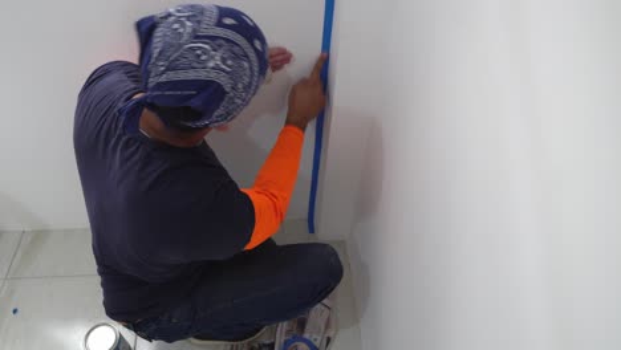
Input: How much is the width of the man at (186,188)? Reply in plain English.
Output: My estimate is 43.4 centimeters.
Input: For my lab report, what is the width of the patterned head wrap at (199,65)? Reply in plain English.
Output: Maybe 22.0 centimeters.
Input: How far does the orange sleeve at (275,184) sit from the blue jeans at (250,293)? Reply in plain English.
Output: Approximately 31.3 centimeters.
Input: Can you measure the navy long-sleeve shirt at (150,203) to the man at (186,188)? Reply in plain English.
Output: Around 7.2 centimeters, point to point.
